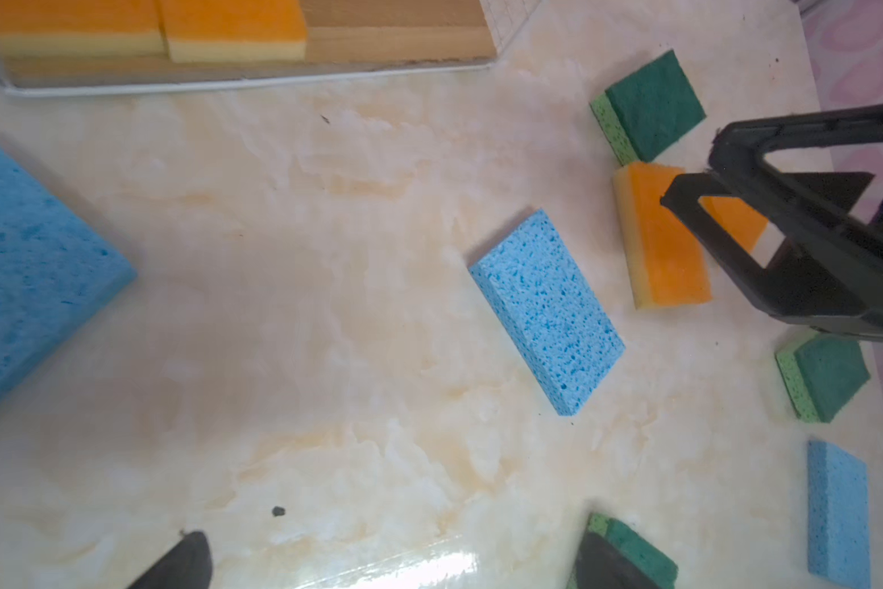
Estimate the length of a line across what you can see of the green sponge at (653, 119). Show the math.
Physical size ≈ 6.8 cm
Opposite edges: (627, 76), (669, 145)
Size in the image = √((669 − 627)² + (145 − 76)²) = 81 px
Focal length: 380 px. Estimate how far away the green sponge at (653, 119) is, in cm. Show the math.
Depth = focal length × physical size ÷ size in the image = 380 × 6.8 ÷ 81 = 31.9 cm
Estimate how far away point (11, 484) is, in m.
0.160
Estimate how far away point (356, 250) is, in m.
0.234
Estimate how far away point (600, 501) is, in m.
0.277
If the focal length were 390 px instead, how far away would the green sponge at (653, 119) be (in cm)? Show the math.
Depth = focal length × physical size ÷ size in the image = 390 × 6.8 ÷ 81 = 32.7 cm
